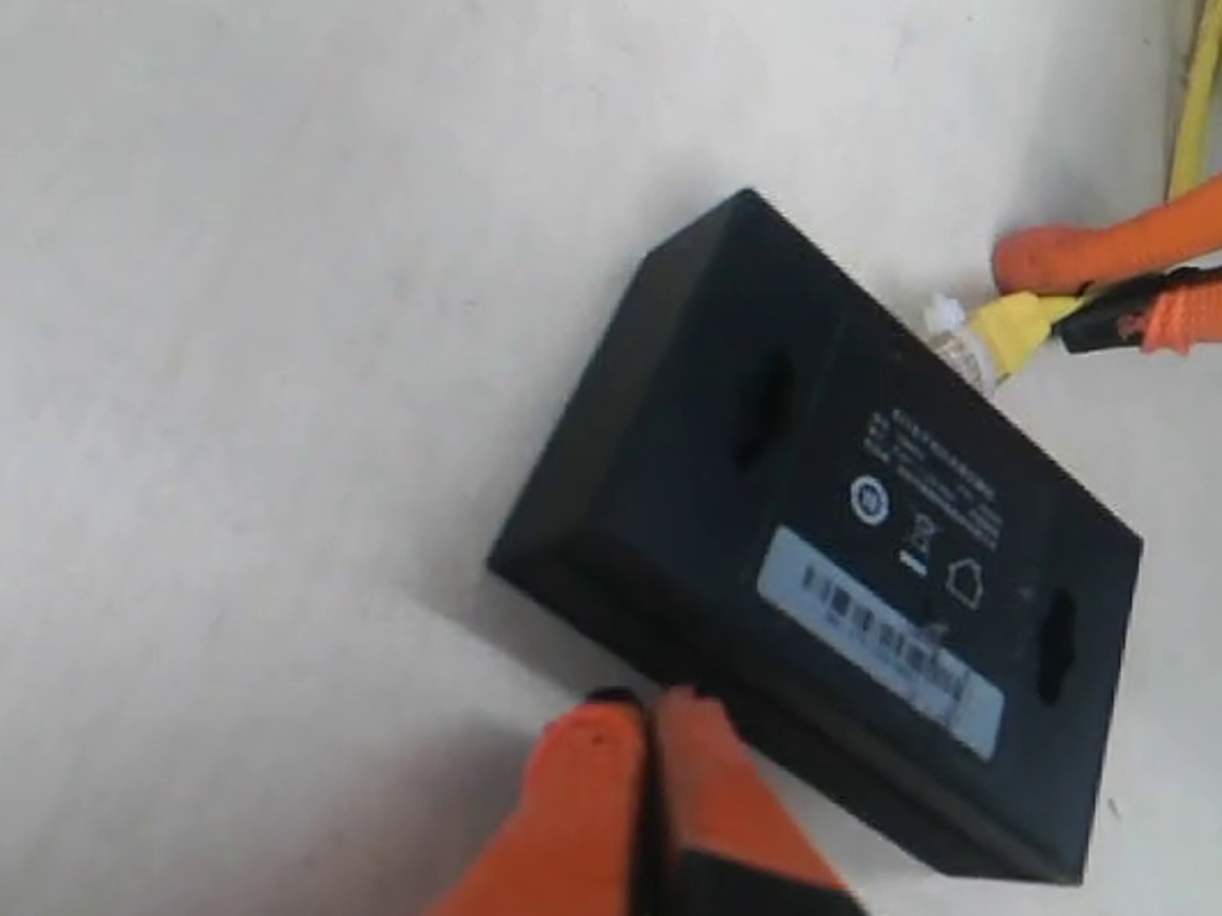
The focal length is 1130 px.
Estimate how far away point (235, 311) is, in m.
0.12
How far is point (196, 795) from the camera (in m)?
0.10
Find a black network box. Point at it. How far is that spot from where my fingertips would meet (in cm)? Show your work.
Where the fingertips would meet: at (658, 771), depth ≈ 12.0 cm
Black network box: at (772, 507), depth ≈ 12.6 cm
Ahead = object depth - fingertip depth = 12.6 - 12.0 = 0.6 cm
Right of the fingertips ≈ 1.3 cm
Down from the fingertips ≈ -2.8 cm
Total distance = √(ahead² + right² + down²) = √(0.6² + 1.3² + (-2.8)²) = 3.1 cm
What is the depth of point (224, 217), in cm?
12.0
